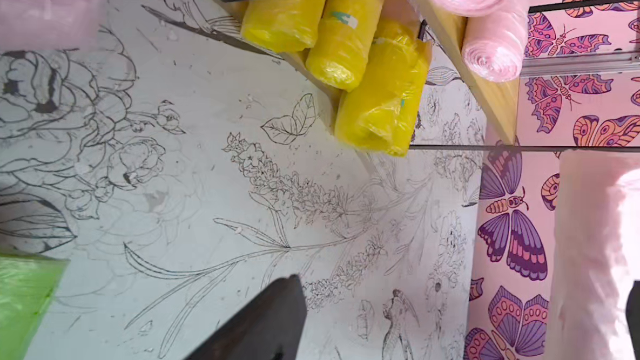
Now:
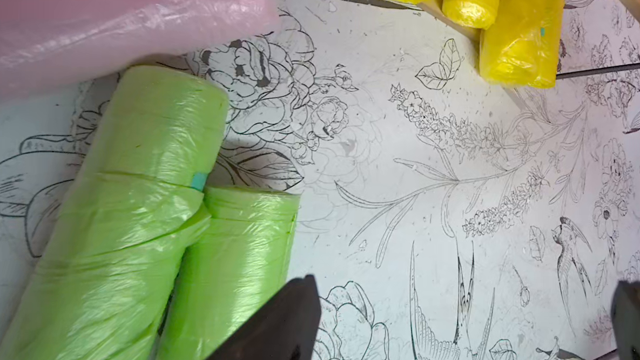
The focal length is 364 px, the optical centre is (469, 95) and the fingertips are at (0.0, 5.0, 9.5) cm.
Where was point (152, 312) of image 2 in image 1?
out of view
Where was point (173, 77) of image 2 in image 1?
out of view
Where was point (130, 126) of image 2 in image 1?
out of view
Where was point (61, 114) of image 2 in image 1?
out of view
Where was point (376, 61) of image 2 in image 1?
[216, 104]
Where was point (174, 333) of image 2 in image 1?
out of view
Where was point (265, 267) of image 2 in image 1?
out of view
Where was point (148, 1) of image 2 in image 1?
out of view
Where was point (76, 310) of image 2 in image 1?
out of view
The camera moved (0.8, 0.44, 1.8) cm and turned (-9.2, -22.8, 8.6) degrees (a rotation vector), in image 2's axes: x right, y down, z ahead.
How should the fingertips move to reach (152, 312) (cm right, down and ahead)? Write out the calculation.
In image 1: out of view, so can't triangulate
Estimated depth ≈ 16.9 cm
Right of the camera ≈ -14.7 cm
Down from the camera ≈ 9.5 cm
From the fingertips = (right, down, depth) − fingertips = (-14.7, 9.5, 16.9) − (0.0, 5.0, 9.5) = (-14.7, 4.5, 7.4) cm
Would the fingertips close on that exact spot? no
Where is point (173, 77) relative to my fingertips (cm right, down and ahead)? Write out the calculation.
In image 1: out of view, so can't triangulate
Estimated depth ≈ 18.2 cm
Right of the camera = (x − centre x) × depth / focal length = (173 − 469) × 18.2 / 364 = -14.8 cm
Down from the camera = (y − centre y) × depth / focal length = (77 − 95) × 18.2 / 364 = -0.9 cm
From the fingertips = (right, down, depth) − fingertips = (-14.8, -0.9, 18.2) − (0.0, 5.0, 9.5) = (-14.8, -5.9, 8.7) cm
Would the fingertips close on that exact spot? no
